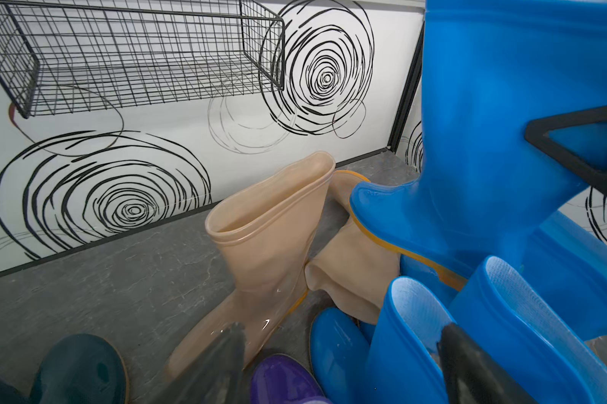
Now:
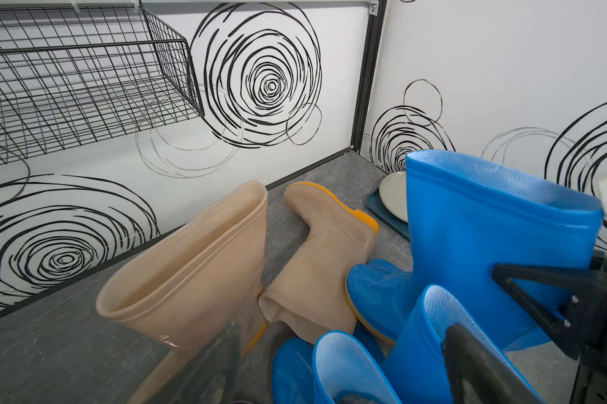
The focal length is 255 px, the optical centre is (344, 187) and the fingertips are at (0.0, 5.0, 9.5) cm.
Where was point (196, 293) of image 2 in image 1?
[272, 239]
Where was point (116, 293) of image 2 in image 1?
[219, 219]
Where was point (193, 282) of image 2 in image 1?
[272, 227]
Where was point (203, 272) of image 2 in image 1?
[278, 222]
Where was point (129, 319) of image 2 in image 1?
[227, 242]
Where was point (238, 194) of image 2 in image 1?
[309, 161]
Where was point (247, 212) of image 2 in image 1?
[314, 178]
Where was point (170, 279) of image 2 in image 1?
[257, 219]
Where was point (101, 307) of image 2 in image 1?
[209, 228]
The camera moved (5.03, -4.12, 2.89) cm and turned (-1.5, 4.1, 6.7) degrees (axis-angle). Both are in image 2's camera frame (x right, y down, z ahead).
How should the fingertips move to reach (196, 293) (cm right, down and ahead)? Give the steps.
In image 1: (272, 239)
Lens distortion: small
Corrected for the turn = (272, 239) rotated by (1.5, -4.1, -6.7) degrees = (259, 242)
Disparity in x = 259 - 196 = 63 px
Pixels from centre = 259 - 344 = -85 px
Depth = (focal length × move right - pixels from centre × move ahead) / disparity = (255 × 5.03 - (-85) × 2.89) / 63 = (1282.65 - (-245.65)) / 63 = 1528.3 / 63 = 24.3 cm
Right of the camera ≈ -14.1 cm
Down from the camera ≈ 9.5 cm
Offset = (right, down, depth) - fingertips = (-14.1, 9.5, 24.3) - (0.0, 5.0, 9.5) = (-14.1, 4.5, 14.8) cm
Would closing now pinch that exact spot? no
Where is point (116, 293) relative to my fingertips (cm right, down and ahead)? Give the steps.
In image 1: (219, 219)
Lens distortion: small
Corrected for the turn = (219, 219) rotated by (1.5, -4.1, -6.7) degrees = (201, 229)
Disparity in x = 201 - 116 = 85 px
Pixels from centre = 201 - 344 = -143 px
Depth = (focal length × move right - pixels from centre × move ahead) / disparity = (255 × 5.03 - (-143) × 2.89) / 85 = (1282.65 - (-413.27)) / 85 = 1695.92 / 85 = 20.0 cm
Right of the camera ≈ -17.9 cm
Down from the camera ≈ 7.7 cm
Offset = (right, down, depth) - fingertips = (-17.9, 7.7, 20.0) - (0.0, 5.0, 9.5) = (-17.9, 2.7, 10.5) cm
Would closing now pinch that exact spot? no
